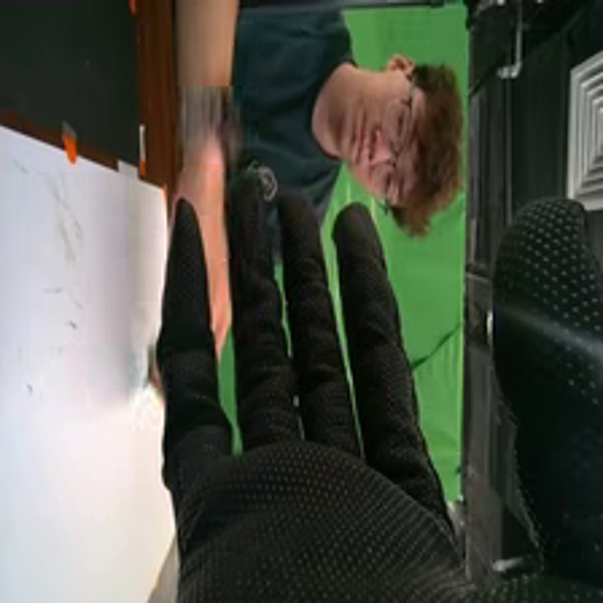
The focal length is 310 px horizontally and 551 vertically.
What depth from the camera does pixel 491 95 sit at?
2325mm

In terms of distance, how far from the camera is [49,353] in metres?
0.233

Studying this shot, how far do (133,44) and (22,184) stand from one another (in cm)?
20.1

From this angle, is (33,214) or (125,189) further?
(125,189)

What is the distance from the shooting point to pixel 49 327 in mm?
234

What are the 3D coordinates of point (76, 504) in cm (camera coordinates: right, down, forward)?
(-19.3, 9.8, 25.6)

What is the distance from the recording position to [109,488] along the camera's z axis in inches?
11.78

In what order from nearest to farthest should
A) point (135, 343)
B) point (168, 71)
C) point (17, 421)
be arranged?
point (17, 421) → point (135, 343) → point (168, 71)

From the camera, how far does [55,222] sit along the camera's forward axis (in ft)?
0.796

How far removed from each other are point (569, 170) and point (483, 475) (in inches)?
57.81

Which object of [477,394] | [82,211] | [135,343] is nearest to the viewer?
[82,211]

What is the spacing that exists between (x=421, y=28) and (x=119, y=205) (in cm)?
147.0

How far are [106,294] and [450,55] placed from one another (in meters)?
1.574

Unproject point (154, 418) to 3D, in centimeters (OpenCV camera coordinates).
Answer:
(-19.4, 8.7, 39.2)

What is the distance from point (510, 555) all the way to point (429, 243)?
5.885 feet

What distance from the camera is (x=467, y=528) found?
9.274ft

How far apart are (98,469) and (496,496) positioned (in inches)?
113.17

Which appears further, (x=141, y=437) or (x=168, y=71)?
(x=168, y=71)

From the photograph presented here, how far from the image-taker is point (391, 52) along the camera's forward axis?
1.414 meters

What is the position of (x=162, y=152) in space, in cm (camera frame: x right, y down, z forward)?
(-20.7, -12.1, 44.2)

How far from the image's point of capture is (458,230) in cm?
145.7

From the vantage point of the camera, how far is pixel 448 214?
1.457 meters

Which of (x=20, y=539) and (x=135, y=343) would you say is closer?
(x=20, y=539)
